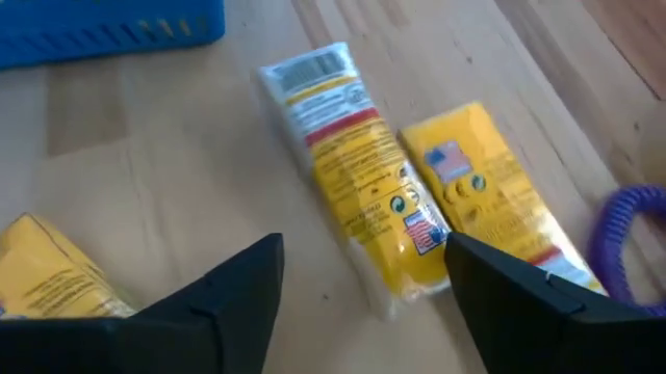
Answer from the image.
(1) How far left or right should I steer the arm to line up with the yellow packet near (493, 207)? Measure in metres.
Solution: Around 0.043 metres to the right.
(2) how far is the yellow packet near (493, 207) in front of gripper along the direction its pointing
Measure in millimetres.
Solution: About 11 millimetres, forward only.
